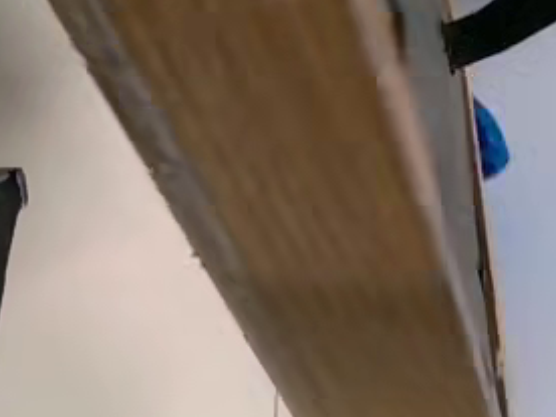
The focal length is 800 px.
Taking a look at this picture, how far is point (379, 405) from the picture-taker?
9.5cm

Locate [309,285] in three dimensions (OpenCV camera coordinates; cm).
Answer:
(0.3, 0.8, 8.2)

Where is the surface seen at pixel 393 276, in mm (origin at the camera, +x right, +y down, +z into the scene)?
(12, 7, 81)

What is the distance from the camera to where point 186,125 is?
0.071 m

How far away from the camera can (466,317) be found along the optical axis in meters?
0.088

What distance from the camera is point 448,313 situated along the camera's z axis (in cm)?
8.5

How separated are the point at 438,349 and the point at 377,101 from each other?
33 mm

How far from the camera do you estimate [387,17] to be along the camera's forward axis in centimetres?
6.6

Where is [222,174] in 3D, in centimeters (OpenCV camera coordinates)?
(-0.5, -0.3, 7.3)

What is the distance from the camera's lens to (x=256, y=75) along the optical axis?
67 millimetres

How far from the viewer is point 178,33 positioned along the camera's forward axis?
0.215 feet

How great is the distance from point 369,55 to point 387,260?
0.023m

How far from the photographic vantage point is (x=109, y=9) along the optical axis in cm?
6.4

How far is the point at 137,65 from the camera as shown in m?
0.067
